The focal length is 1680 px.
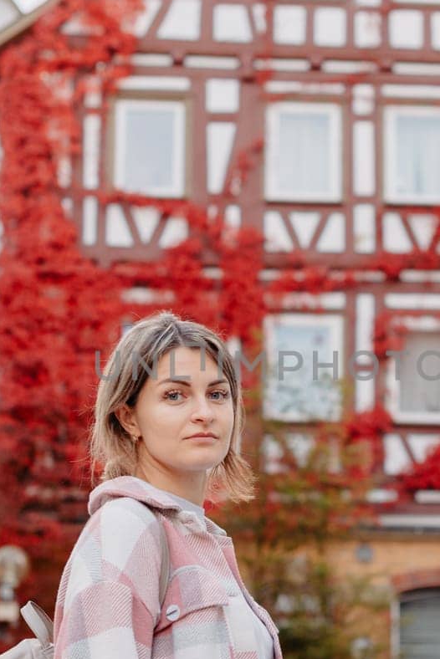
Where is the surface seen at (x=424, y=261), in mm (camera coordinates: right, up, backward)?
(2531, 844, -20703)

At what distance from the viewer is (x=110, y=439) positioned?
9.11 feet

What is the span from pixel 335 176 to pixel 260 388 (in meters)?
3.21

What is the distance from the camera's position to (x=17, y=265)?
20.7 m

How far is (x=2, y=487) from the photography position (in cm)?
1975

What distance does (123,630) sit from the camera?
2.38m

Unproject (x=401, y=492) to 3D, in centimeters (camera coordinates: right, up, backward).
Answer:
(220, -197, -2021)

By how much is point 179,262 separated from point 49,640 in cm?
1776

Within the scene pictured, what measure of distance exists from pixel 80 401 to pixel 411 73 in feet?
19.8

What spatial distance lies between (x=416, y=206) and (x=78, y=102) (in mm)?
4466

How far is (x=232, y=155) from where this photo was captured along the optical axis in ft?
69.5

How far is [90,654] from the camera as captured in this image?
2385 mm

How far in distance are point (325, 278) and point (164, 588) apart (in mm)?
18261

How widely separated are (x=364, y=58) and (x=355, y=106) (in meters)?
0.64

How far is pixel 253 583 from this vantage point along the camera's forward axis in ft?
61.9

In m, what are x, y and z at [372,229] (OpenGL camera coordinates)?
(1.91, 1.25, -20.92)

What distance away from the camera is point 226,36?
21525 millimetres

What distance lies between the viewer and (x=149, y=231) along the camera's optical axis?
68.6 ft
